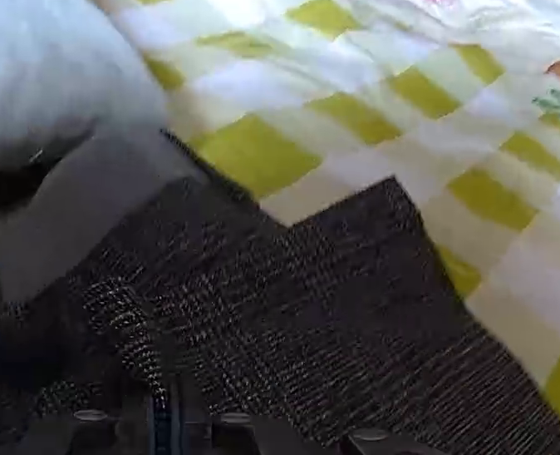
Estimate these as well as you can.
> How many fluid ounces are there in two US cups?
16 fluid ounces
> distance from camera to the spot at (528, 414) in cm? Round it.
19 centimetres
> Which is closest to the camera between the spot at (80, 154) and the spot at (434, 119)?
the spot at (80, 154)
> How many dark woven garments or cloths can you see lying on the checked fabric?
I can see one dark woven piece.
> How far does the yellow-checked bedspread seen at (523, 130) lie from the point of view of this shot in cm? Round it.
49 centimetres
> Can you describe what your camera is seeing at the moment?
A dark, woven-looking garment or cloth lies on a white and yellow-green checked fabric, with something pale and rounded at the upper left and parts of my gripper along the bottom edge.
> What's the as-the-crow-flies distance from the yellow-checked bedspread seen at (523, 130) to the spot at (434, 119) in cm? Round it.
10 centimetres
